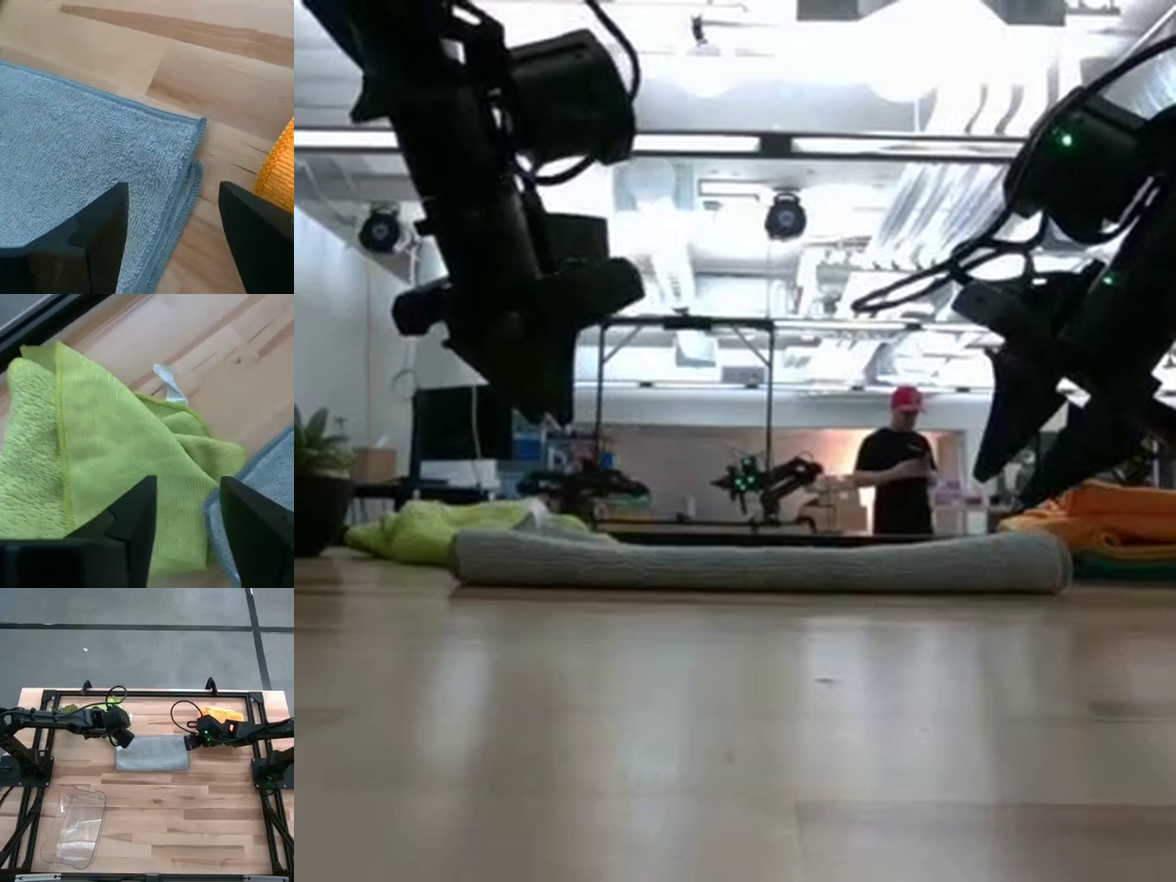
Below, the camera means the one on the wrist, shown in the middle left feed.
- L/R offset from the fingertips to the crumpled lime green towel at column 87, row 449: 6.8 centimeters to the left
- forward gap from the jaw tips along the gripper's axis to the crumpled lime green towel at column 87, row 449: 7.5 centimeters
